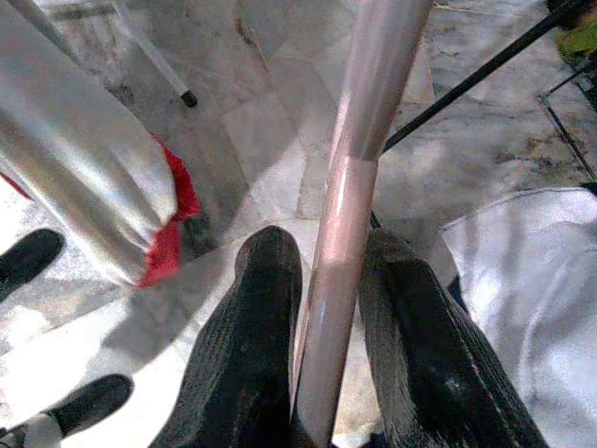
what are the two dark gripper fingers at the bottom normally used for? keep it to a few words grabbing and holding things
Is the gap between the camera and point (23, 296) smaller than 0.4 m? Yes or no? No
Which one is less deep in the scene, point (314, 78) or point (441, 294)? It looks like point (441, 294) is nearer.
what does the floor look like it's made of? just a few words marble or stone tiles
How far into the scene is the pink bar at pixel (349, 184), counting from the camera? It's roughly 0.073 m from the lens.
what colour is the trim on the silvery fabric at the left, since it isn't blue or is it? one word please red
